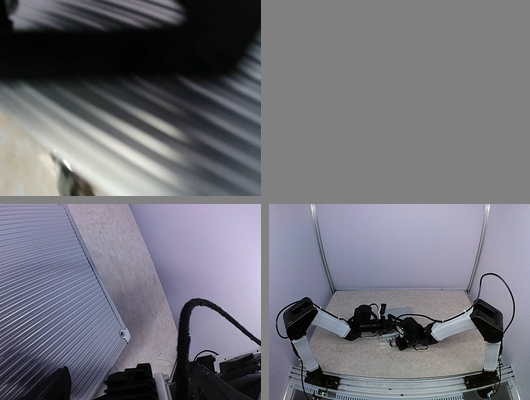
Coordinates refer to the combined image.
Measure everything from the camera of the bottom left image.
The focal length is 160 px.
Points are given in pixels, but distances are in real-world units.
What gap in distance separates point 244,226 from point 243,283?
23.9 centimetres

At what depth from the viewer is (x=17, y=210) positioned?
9.7 centimetres

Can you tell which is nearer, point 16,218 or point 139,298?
point 16,218

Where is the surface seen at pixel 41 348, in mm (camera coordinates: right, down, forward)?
(-63, 34, 97)

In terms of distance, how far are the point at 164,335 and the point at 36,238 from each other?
0.460m

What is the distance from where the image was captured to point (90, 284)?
163 mm

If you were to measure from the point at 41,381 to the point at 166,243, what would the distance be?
2.226 ft

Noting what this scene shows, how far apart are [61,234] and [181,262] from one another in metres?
0.586

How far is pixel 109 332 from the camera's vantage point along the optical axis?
16.8cm

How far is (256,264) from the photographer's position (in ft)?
1.632

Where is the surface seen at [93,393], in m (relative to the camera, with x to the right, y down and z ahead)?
(-0.032, 0.081, 0.123)

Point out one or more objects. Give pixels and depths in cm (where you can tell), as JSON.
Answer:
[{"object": "ribbed lid", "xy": [39, 294], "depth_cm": 10.7}, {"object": "black cable", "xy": [184, 338]}]

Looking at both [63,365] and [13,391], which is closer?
[13,391]

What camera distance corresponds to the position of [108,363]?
0.498 feet

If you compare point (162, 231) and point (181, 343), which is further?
point (162, 231)

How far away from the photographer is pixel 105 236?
1.137 feet

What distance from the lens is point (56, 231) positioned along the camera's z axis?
137mm

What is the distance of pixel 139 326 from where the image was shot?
0.367 m
